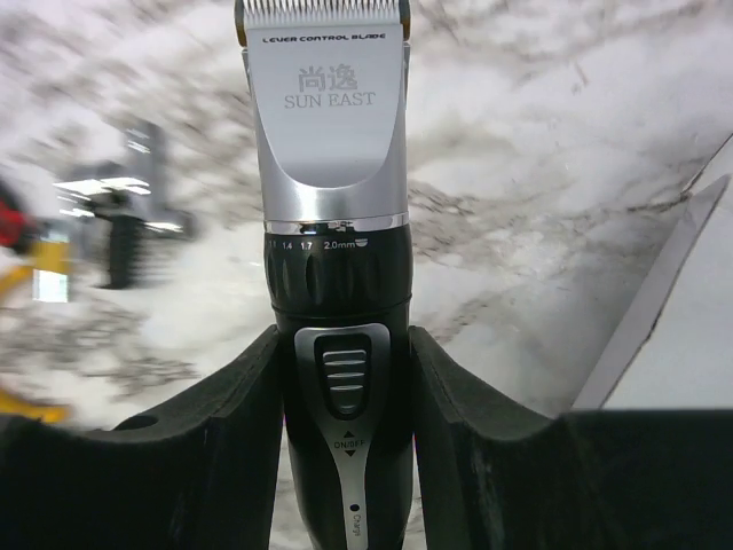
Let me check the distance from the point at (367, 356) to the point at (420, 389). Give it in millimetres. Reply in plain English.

That's roughly 29 millimeters.

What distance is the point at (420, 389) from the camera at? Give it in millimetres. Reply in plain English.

Its depth is about 92 millimeters.

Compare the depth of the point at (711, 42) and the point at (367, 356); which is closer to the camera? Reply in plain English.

Looks like the point at (367, 356).

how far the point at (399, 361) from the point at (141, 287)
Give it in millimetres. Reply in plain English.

roughly 246 millimeters

